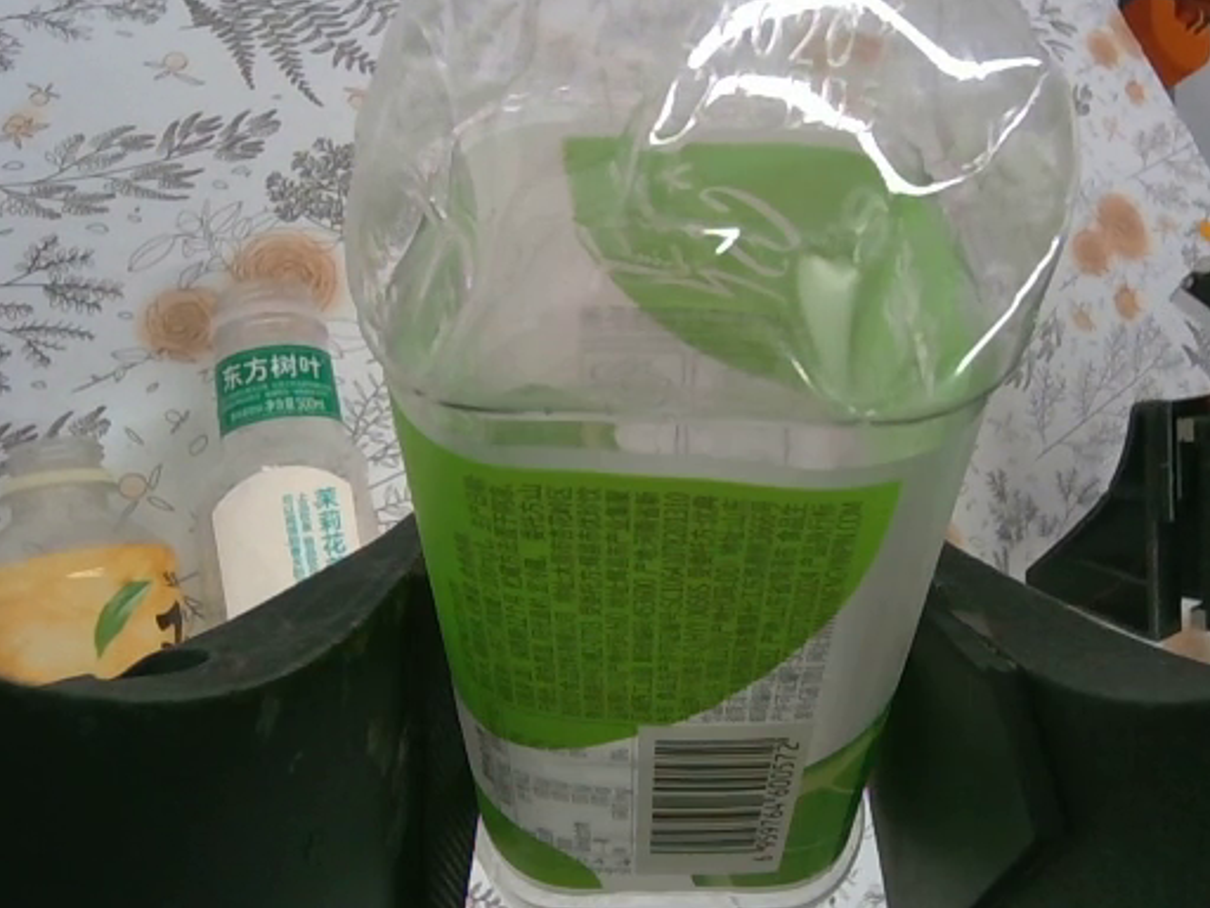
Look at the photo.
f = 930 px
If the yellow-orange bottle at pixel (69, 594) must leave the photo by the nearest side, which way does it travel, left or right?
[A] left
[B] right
A
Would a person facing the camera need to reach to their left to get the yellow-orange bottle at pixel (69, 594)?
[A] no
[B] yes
A
